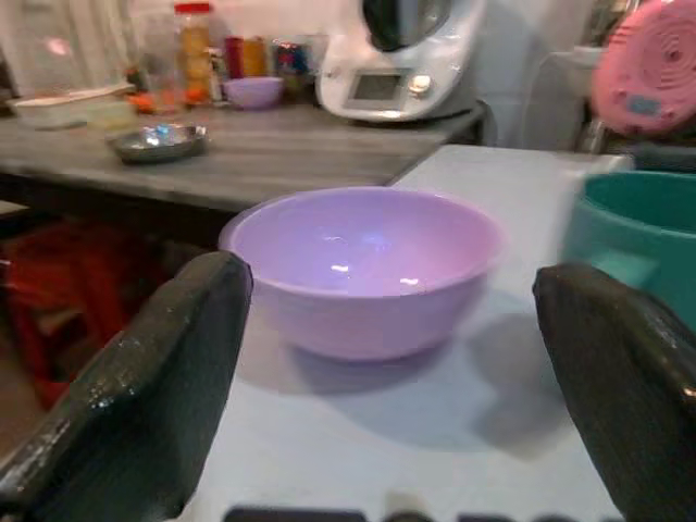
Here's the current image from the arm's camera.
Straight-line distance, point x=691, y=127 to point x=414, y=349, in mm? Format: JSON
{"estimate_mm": 533}

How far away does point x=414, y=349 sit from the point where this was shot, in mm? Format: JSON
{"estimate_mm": 206}

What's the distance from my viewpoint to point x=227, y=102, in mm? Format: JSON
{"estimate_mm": 1143}

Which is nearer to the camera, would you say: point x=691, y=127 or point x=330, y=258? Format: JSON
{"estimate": "point x=330, y=258"}

